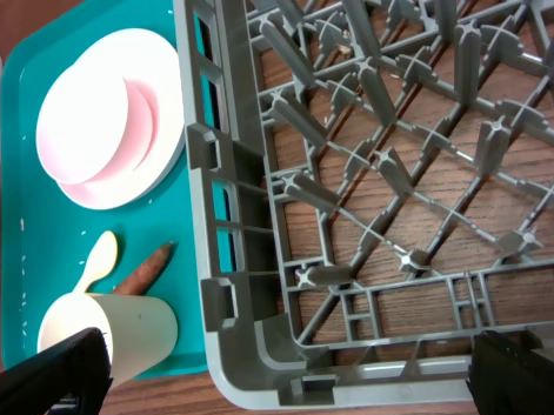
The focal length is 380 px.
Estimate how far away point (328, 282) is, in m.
0.218
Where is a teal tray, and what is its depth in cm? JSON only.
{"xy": [52, 229], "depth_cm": 42.3}
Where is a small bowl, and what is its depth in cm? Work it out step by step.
Location: (94, 129)
Edge pixels: (81, 182), (108, 72)
Apparent size = √((108 - 81)² + (182 - 72)²) = 113 px
Physical size ≈ 10.0 cm
Depth = focal length × physical size / apparent size = 380 × 10.0 / 113 = 33.6 cm
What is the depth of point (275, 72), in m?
0.331
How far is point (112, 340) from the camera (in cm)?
25.9
